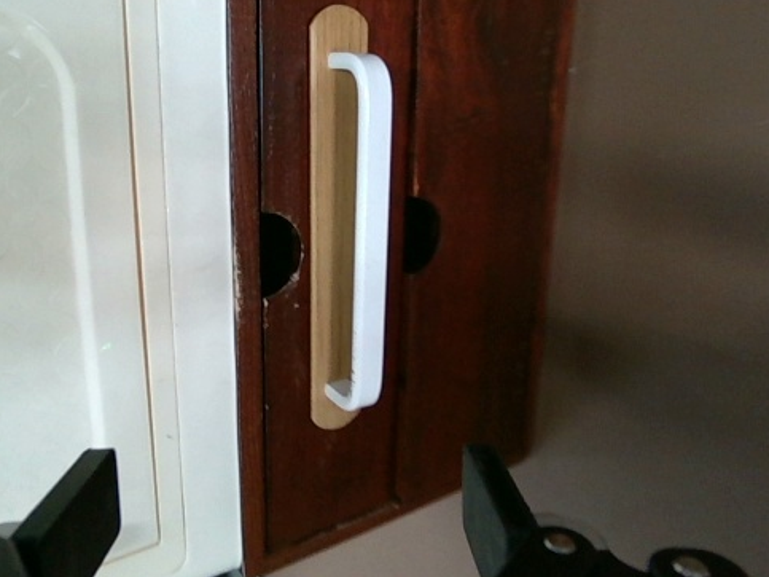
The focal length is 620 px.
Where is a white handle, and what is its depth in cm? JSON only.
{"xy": [355, 392], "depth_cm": 29.5}
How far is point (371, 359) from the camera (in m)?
0.294
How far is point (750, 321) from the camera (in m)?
0.286
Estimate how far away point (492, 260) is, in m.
0.357
